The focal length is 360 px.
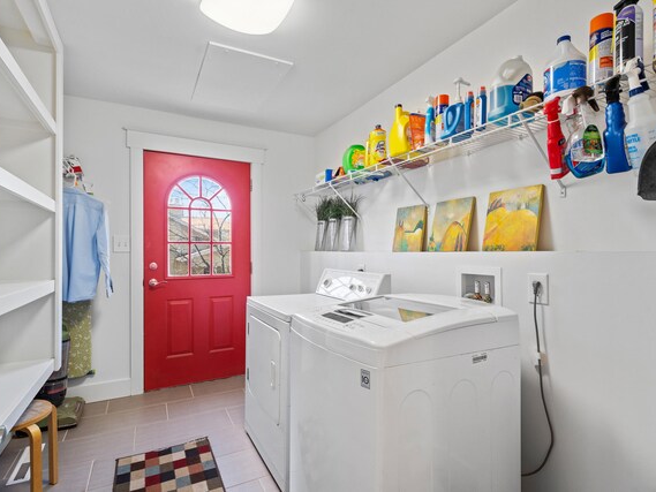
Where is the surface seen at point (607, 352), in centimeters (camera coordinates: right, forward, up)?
(94, 120, -36)

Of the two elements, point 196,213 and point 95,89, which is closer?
point 95,89

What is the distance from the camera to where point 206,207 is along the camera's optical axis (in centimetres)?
318

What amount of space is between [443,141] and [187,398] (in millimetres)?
2599

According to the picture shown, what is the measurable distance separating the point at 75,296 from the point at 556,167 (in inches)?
112

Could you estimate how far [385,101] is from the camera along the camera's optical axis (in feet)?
8.30

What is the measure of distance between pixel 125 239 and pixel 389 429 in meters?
2.63

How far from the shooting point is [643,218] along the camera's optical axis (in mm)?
1166

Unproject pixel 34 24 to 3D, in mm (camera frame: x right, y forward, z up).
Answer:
(-1297, 1610, 977)

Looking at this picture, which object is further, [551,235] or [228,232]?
[228,232]

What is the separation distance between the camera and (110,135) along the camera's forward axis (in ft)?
9.24

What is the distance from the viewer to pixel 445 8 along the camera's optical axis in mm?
1699

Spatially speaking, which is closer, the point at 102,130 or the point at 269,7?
the point at 269,7

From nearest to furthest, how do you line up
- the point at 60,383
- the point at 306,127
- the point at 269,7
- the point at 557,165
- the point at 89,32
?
the point at 557,165, the point at 269,7, the point at 89,32, the point at 60,383, the point at 306,127

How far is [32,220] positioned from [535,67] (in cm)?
233

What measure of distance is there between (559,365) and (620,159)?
29.9 inches

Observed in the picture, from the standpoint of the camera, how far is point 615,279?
1.16m

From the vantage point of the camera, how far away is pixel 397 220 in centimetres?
235

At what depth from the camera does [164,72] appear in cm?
232

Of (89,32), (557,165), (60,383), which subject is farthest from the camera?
(60,383)

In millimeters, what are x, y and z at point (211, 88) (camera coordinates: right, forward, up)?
(-799, 2487, 1085)

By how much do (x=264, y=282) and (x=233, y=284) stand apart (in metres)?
0.28

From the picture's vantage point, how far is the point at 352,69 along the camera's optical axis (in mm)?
2277
